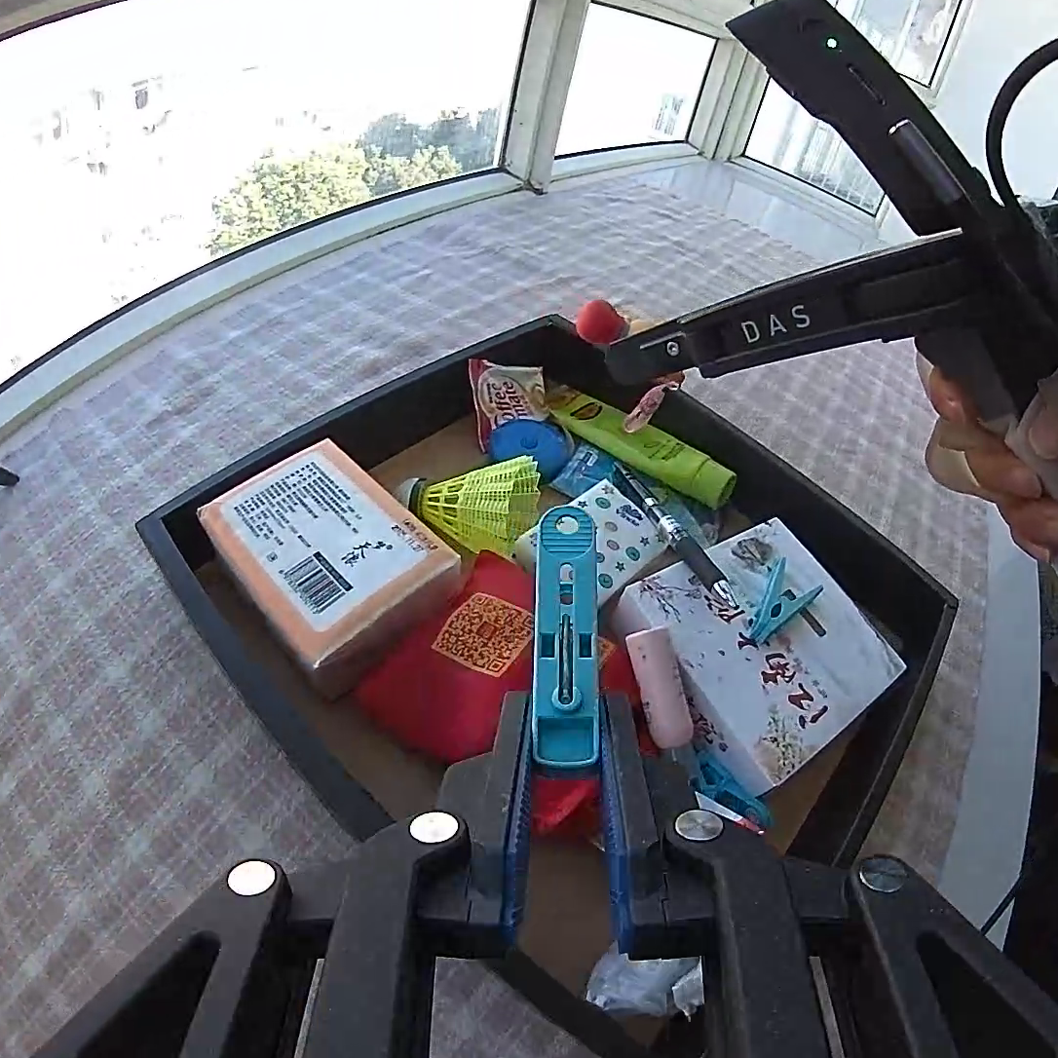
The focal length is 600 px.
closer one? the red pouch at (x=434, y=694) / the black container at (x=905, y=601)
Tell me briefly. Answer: Looks like the red pouch.
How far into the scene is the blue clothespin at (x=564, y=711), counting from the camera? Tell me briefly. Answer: Close to 10.5 cm.
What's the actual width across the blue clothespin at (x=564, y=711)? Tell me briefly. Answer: Just about 1.2 cm.
